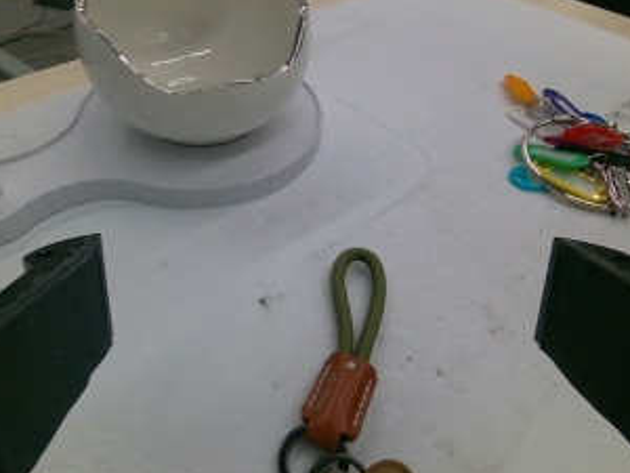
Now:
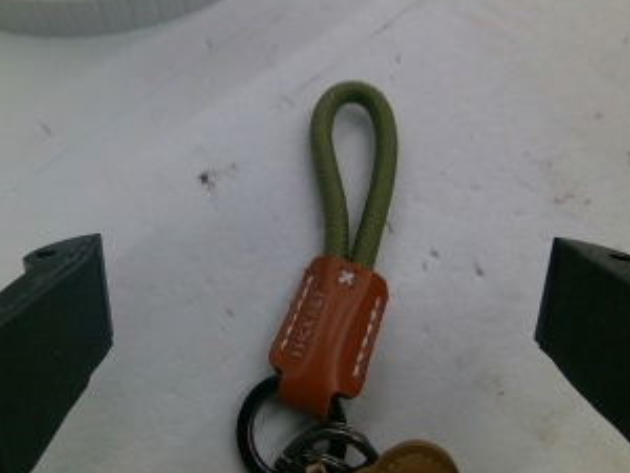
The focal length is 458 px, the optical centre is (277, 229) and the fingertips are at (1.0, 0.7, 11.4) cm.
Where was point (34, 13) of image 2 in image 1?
[164, 194]
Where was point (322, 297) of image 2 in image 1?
[335, 375]
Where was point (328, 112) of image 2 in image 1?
[343, 265]
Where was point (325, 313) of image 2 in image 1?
[337, 385]
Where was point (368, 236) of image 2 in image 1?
[366, 342]
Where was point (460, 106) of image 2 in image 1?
[429, 266]
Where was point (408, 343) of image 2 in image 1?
[390, 415]
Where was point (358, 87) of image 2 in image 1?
[362, 251]
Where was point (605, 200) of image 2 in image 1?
[525, 333]
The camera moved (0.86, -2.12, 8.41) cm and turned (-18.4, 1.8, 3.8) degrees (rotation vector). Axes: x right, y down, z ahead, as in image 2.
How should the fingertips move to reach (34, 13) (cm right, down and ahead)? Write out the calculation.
In image 1: (164, 194)
Lens distortion: small
With the camera's turn undone = (164, 194) rotated by (18.4, -1.8, -3.8) degrees = (131, 45)
Disparity in x = 131 - 34 = 97 px
Pixels from centre = 131 - 277 = -146 px
Depth = (focal length * move right - pixels from centre * move ahead) / disparity = (458 * 0.86 - (-146) * 8.41) / 97 = (393.88 - (-1227.86)) / 97 = 1621.74 / 97 = 16.7 cm
Right of the camera ≈ -9.0 cm
Down from the camera ≈ -8.0 cm
From the fingertips = (right, down, depth) - fingertips = (-9.0, -8.0, 16.7) - (1.0, 0.7, 11.4) = (-10.0, -8.7, 5.3) cm
Between the fingers? no
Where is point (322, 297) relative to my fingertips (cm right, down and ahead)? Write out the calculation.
In image 1: (335, 375)
Lens distortion: small
With the camera's turn undone = (335, 375) rotated by (18.4, -1.8, -3.8) degrees = (322, 220)
Disparity in y = 220 - 297 = -77 px
Pixels from centre = 220 - 229 = -9 px
Depth = (focal length * move down - pixels from centre * move ahead) / disparity = (458 * (-2.12) - (-9) * 8.41) / (-77) = (-970.96 - (-75.69)) / (-77) = -895.27 / (-77) = 11.6 cm
Right of the camera = (x - centre x) * depth / focal length = (322 - 277) * 11.6 / 458 = 1.1 cm
Down from the camera = (y - centre y) * depth / focal length = (297 - 229) * 11.6 / 458 = 1.7 cm
From the fingertips = (right, down, depth) - fingertips = (1.1, 1.7, 11.6) - (1.0, 0.7, 11.4) = (0.1, 1.0, 0.2) cm
Between the fingers? maybe
